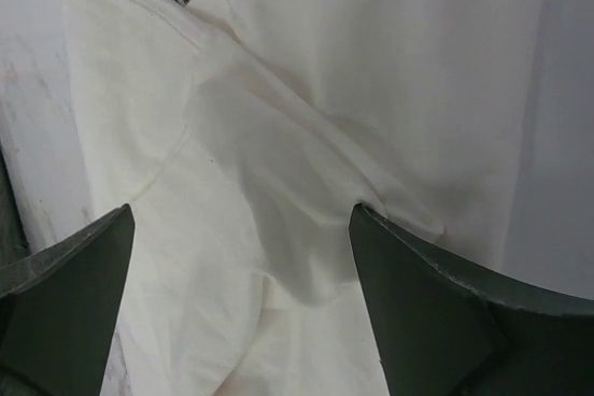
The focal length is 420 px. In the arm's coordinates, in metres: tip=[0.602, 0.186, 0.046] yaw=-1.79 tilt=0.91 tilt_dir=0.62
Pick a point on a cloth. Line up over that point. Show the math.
Cloth: at (349, 69)
Going straight down, the gripper lands at: (276, 202)
Error right in the picture: about 0.022 m
Error up in the picture: about 0.051 m
Picture right, in the arm's axes = (cos(yaw), sin(yaw)) = (cos(-1.79), sin(-1.79)) = (-0.217, -0.976)
Picture up, in the arm's axes = (-sin(yaw), cos(yaw)) = (0.976, -0.217)
Move = error right * picture right + error up * picture up = 0.022 * (-0.217, -0.976) + 0.051 * (0.976, -0.217) = (0.045, -0.033) m
New position = tip + move = (0.602, 0.186) + (0.045, -0.033) = (0.647, 0.153) m
Length of the move = sqrt(0.045^2 + (-0.033)^2) = 0.056 m
Lined up before the move (within 0.02 m)? 0.056 >= 0.02, so no
